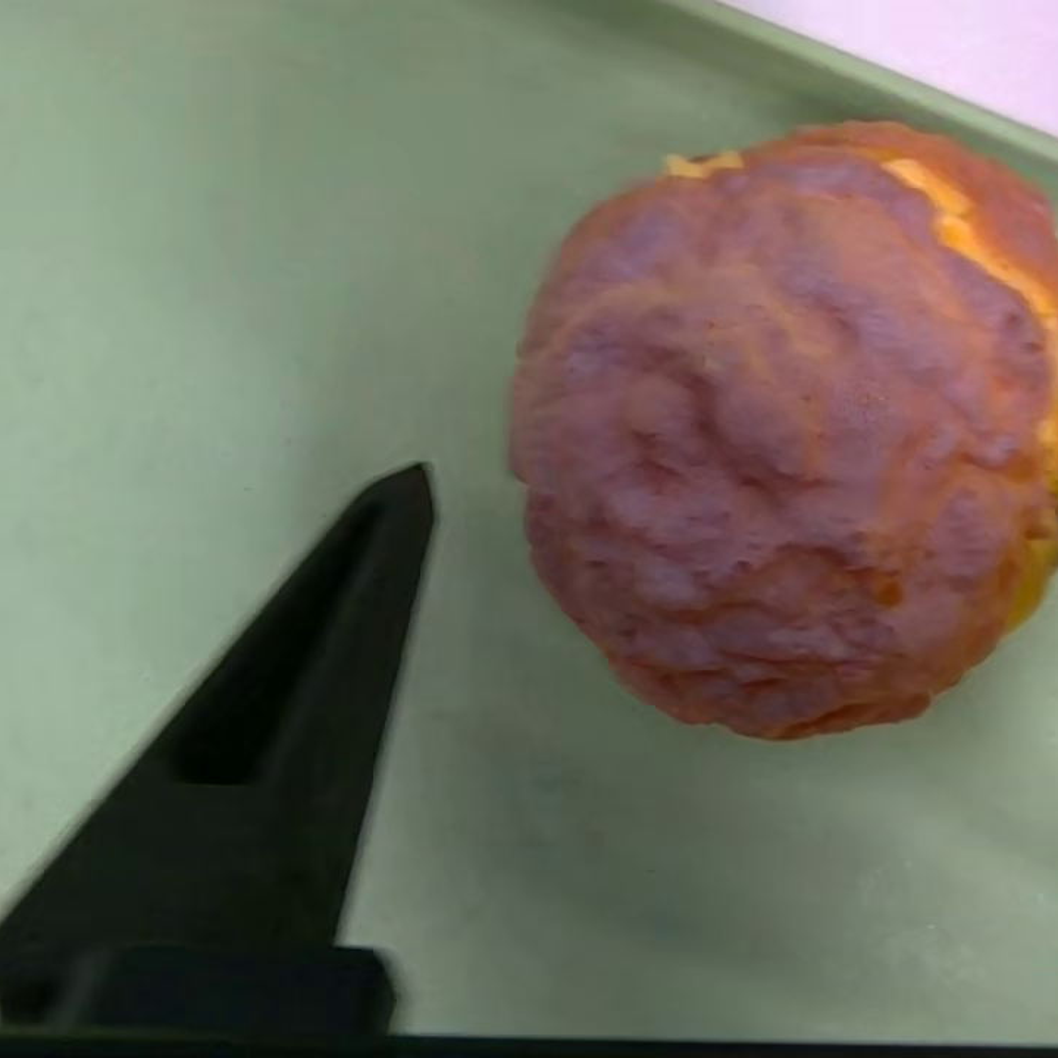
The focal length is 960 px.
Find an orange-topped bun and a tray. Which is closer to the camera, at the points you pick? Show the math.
Orange-topped bun: pixel (808, 423), depth ≈ 8.9 cm
Tray: pixel (135, 240), depth ≈ 14.8 cm
Depths: 8.9 < 14.8
Answer: orange-topped bun
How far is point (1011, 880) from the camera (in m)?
0.148
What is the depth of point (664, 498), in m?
0.093
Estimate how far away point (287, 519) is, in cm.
14.9
